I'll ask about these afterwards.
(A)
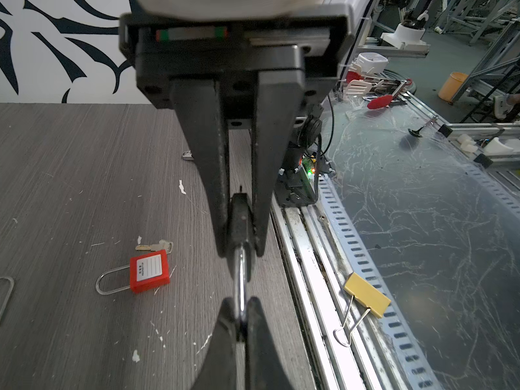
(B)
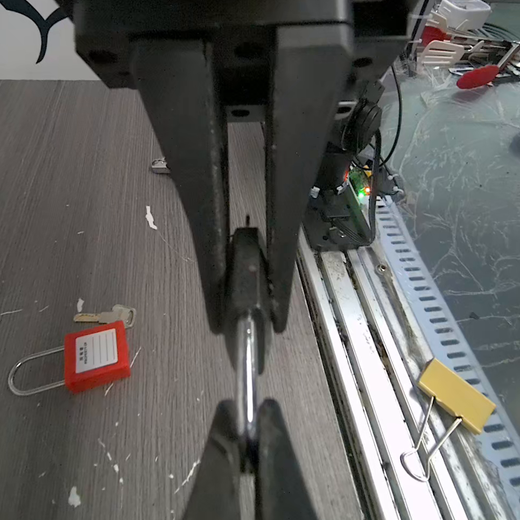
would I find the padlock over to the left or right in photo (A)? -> left
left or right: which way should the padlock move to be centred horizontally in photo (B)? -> right
